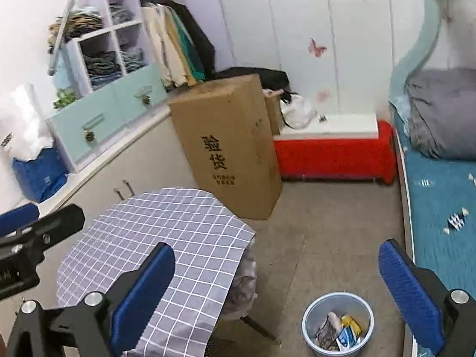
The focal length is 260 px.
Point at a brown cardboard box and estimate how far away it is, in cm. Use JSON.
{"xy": [276, 121], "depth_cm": 172.6}
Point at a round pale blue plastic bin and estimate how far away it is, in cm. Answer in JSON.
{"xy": [340, 302], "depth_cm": 88.1}
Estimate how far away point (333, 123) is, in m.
1.765
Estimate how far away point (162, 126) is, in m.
1.362
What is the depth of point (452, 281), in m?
0.614
